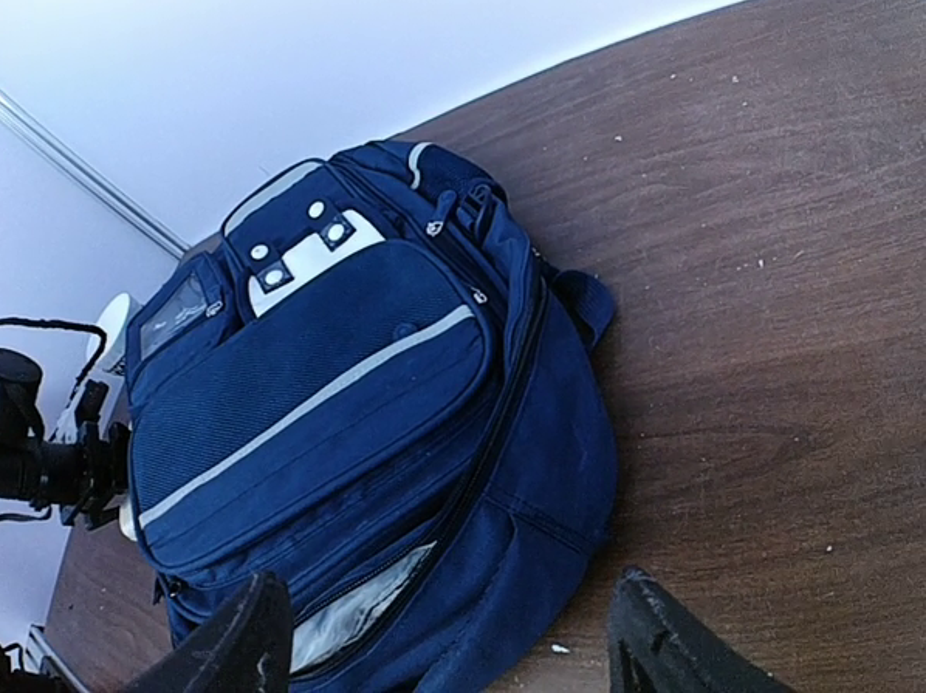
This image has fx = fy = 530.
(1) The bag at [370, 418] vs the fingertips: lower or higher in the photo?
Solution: higher
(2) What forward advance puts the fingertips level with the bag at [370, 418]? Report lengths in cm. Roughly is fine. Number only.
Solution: 15
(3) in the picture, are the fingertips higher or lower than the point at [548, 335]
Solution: lower
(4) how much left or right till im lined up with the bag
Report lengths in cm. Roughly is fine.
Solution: left 4
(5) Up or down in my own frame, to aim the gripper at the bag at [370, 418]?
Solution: down
